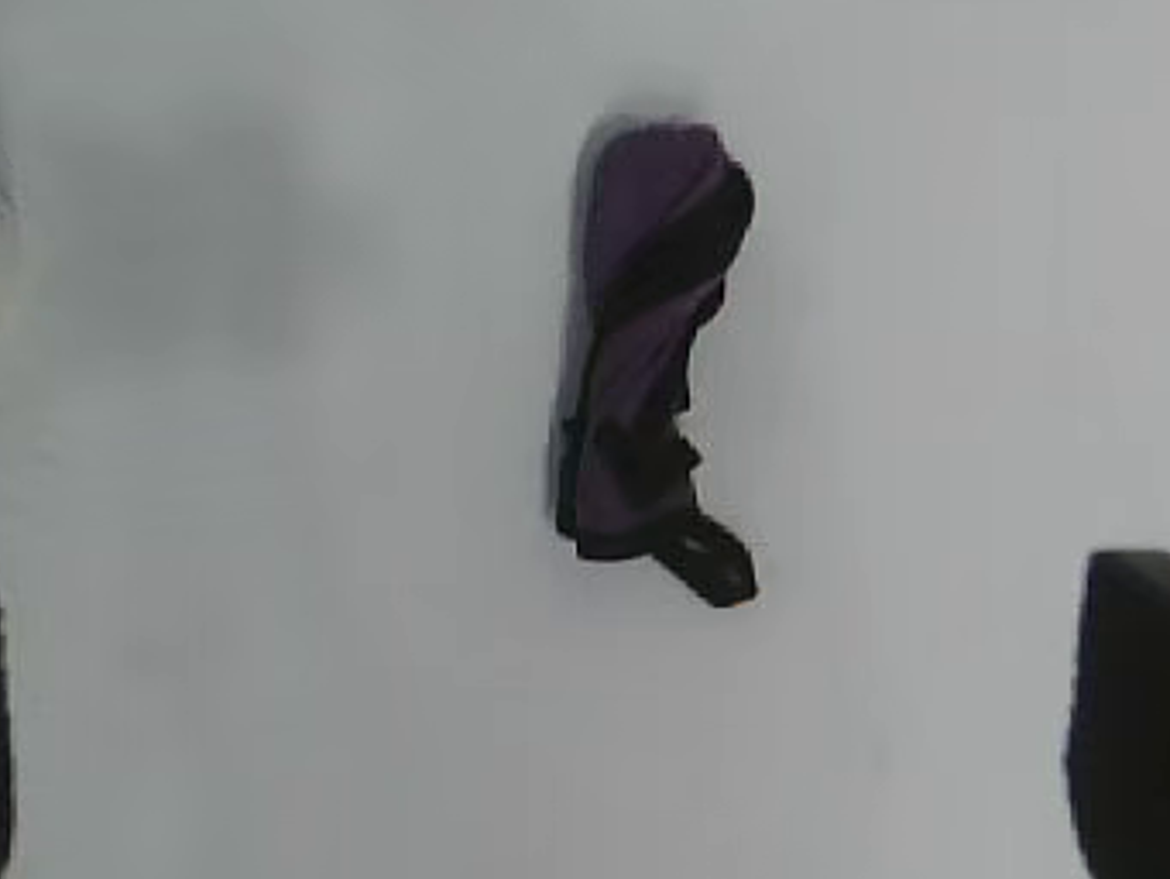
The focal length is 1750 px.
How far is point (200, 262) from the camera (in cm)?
52.6
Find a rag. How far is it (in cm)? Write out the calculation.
Pixel: (639, 355)
Edges: (648, 118), (652, 561)
Size in pixels = sqrt((652 - 648)**2 + (561 - 118)**2) = 443 px
True size ~ 12.7 cm
Depth = focal length * true size / size in pixels = 1750 * 12.7 / 443 = 50.2 cm
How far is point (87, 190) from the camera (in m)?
0.537
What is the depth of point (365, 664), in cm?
49.1
